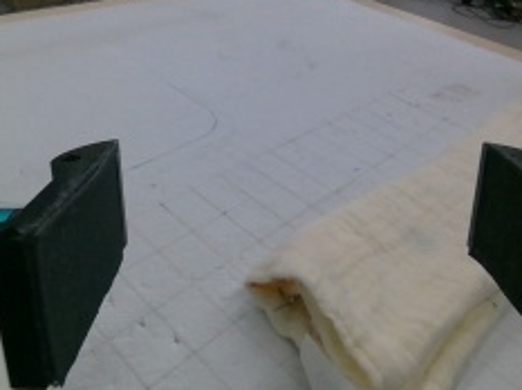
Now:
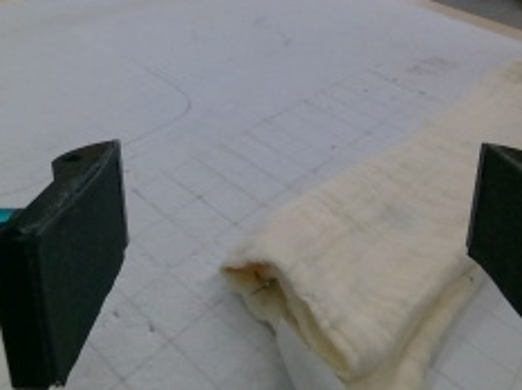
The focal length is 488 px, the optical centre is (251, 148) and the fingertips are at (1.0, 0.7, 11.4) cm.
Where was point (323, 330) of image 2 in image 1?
[347, 347]
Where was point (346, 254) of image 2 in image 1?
[369, 274]
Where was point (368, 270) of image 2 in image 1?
[391, 290]
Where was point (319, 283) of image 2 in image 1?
[343, 301]
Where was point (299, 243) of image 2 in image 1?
[323, 260]
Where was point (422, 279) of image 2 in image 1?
[445, 302]
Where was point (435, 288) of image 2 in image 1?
[458, 311]
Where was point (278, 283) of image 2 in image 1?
[303, 300]
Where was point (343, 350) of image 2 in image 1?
[367, 368]
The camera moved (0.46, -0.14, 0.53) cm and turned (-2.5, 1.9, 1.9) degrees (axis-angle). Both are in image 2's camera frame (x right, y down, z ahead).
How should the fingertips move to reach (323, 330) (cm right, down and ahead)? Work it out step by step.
Same point in image 1: (347, 347)
Lens distortion: small
With the camera's turn undone = (347, 347) rotated by (2.5, -1.9, -1.9) degrees = (335, 319)
Disparity in x = 335 − 323 = 12 px
Pixels from centre = 335 − 251 = 84 px
Depth = (focal length × move right − pixels from centre × move ahead) ÷ disparity = (488 × 0.46 − 84 × 0.53) ÷ 12 = (224.48 − 44.52) ÷ 12 = 179.96 ÷ 12 = 15.0 cm
Right of the camera = (x − centre x) × depth ÷ focal length = (323 − 251) × 15.0 ÷ 488 = 2.2 cm
Down from the camera = (y − centre y) × depth ÷ focal length = (330 − 148) × 15.0 ÷ 488 = 5.6 cm
Offset = (right, down, depth) − fingertips = (2.2, 5.6, 15.0) − (1.0, 0.7, 11.4) = (1.2, 4.9, 3.6) cm
Between the fingers? no
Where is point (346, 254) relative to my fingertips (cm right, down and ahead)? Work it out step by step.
Same point in image 1: (369, 274)
Lens distortion: small
With the camera's turn undone = (369, 274) rotated by (2.5, -1.9, -1.9) degrees = (355, 247)
Disparity in x = 355 − 346 = 9 px, too small to triangulate
Depth by eye ≈ 19.1 cm
Right of the camera = (x − centre x) × depth ÷ focal length = (346 − 251) × 19.1 ÷ 488 = 3.7 cm
Down from the camera = (y − centre y) × depth ÷ focal length = (254 − 148) × 19.1 ÷ 488 = 4.1 cm
Offset = (right, down, depth) − fingertips = (3.7, 4.1, 19.1) − (1.0, 0.7, 11.4) = (2.7, 3.4, 7.7) cm
Between the fingers? no
